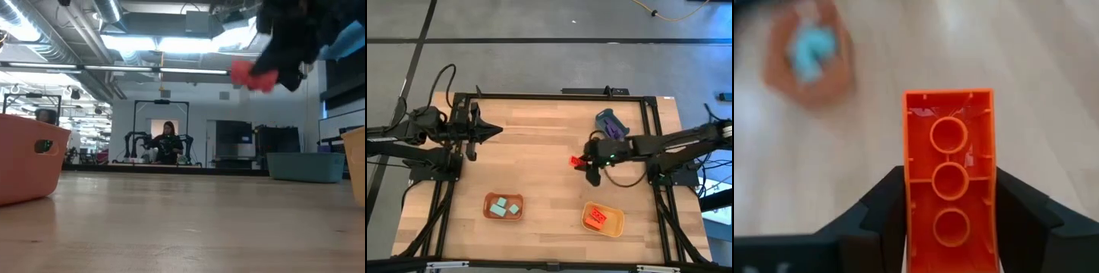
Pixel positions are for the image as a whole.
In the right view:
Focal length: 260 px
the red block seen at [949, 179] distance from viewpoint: 9.3 centimeters
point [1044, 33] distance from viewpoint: 29.7 centimeters
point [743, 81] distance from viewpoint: 41.5 centimeters
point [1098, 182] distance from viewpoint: 21.7 centimeters
